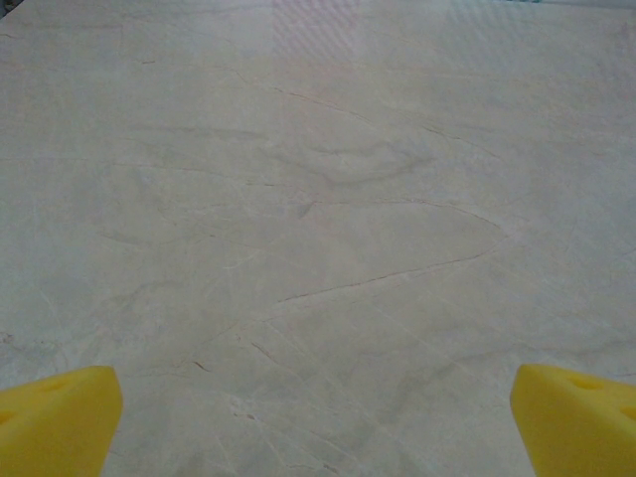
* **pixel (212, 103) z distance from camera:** 249 millimeters
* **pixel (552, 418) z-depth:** 80 millimeters
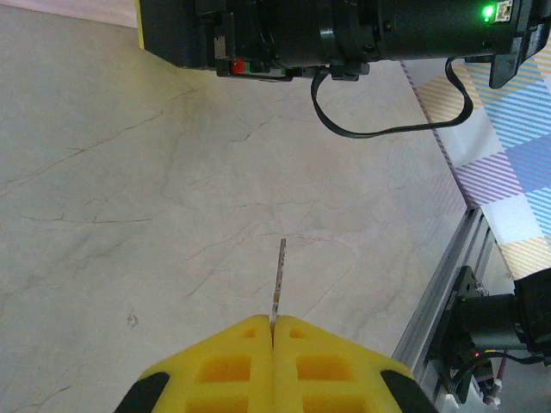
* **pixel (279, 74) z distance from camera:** 191 millimeters
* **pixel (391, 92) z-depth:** 515 millimeters
